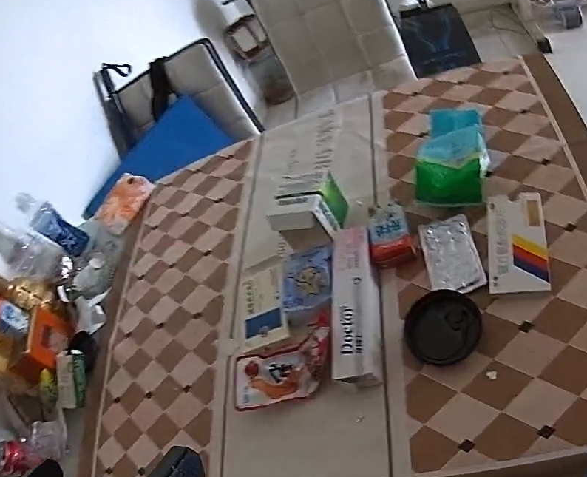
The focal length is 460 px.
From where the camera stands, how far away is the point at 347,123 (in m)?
0.798

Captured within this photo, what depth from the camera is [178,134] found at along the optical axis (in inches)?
50.06

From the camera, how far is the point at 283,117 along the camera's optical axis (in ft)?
7.239

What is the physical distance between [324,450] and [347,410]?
5.3cm

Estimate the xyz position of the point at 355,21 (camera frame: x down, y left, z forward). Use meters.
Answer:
(-0.690, -0.160, 1.331)

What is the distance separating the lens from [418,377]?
0.469 metres

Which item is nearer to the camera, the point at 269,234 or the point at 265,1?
the point at 269,234

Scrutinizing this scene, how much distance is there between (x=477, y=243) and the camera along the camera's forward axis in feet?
1.735

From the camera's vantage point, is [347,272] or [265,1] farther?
[265,1]

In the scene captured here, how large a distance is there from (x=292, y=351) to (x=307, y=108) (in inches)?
42.27

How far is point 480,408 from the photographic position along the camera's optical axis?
0.416m

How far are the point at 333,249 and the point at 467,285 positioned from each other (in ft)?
0.592

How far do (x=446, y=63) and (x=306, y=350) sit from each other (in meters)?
1.554

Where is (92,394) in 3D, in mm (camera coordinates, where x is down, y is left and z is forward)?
(253, 368, 730)

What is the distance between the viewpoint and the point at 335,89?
57.64 inches

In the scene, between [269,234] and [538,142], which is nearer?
[538,142]

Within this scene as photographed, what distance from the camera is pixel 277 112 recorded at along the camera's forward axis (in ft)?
7.493

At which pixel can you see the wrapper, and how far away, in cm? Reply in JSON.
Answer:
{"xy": [273, 379], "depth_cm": 54.7}
